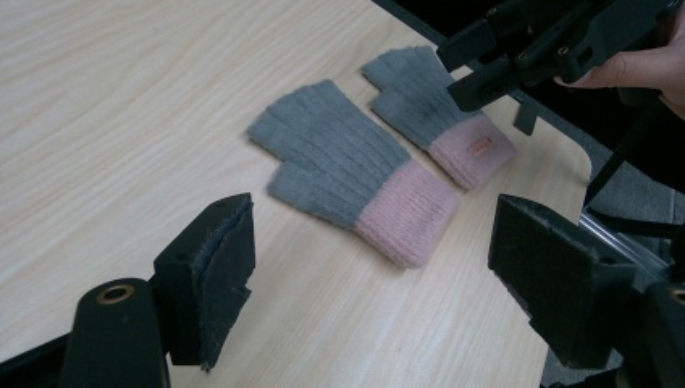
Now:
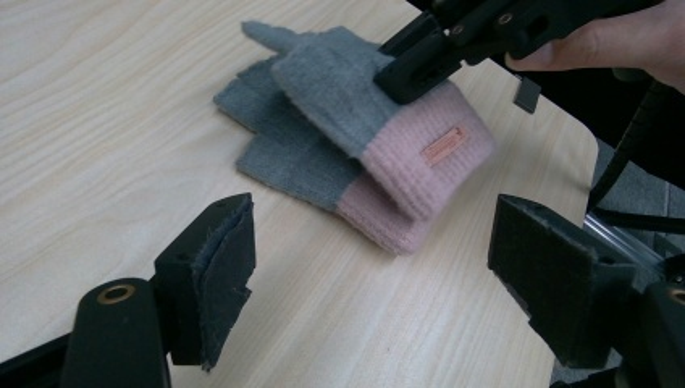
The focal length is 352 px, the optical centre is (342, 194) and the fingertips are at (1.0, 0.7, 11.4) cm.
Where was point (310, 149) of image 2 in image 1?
[332, 174]
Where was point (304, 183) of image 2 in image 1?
[326, 205]
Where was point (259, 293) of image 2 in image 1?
[289, 301]
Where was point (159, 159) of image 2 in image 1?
[202, 184]
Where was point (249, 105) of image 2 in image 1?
[278, 136]
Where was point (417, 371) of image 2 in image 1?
[424, 368]
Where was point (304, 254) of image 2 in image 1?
[327, 267]
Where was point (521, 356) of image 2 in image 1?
[515, 357]
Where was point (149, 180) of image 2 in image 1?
[193, 204]
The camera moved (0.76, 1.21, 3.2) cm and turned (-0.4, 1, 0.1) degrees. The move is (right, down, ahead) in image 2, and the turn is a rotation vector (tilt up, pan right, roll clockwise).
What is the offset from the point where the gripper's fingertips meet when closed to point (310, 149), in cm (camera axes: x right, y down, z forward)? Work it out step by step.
Same point in image 1: (332, 174)
Lens distortion: small
Corrected for the turn = (332, 174) rotated by (0.4, -1, -0.1) degrees = (326, 172)
Disparity in y = 172 - 149 = 23 px
Pixels from centre = 172 - 194 = -22 px
Depth = (focal length × move down - pixels from centre × move ahead) / disparity = (352 × 1.21 - (-22) × 3.2) / 23 = (425.92 - (-70.4)) / 23 = 496.32 / 23 = 21.6 cm
Right of the camera = (x - centre x) × depth / focal length = (310 - 342) × 21.6 / 352 = -2.0 cm
Down from the camera = (y - centre y) × depth / focal length = (149 - 194) × 21.6 / 352 = -2.8 cm
Offset = (right, down, depth) - fingertips = (-2.0, -2.8, 21.6) - (1.0, 0.7, 11.4) = (-3.0, -3.5, 10.2) cm
Is that point where the fingertips would close? no
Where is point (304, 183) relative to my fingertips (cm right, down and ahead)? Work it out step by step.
Same point in image 1: (326, 205)
Lens distortion: small
Corrected for the turn = (326, 205) rotated by (0.4, -1, -0.1) degrees = (320, 203)
Disparity in y = 203 - 183 = 20 px
Pixels from centre = 203 - 194 = 9 px
Depth = (focal length × move down - pixels from centre × move ahead) / disparity = (352 × 1.21 - 9 × 3.2) / 20 = (425.92 - 28.8) / 20 = 397.12 / 20 = 19.9 cm
Right of the camera = (x - centre x) × depth / focal length = (304 - 342) × 19.9 / 352 = -2.1 cm
Down from the camera = (y - centre y) × depth / focal length = (183 - 194) × 19.9 / 352 = -0.6 cm
Offset = (right, down, depth) - fingertips = (-2.1, -0.6, 19.9) - (1.0, 0.7, 11.4) = (-3.1, -1.3, 8.5) cm
Is that point where the fingertips would close? no
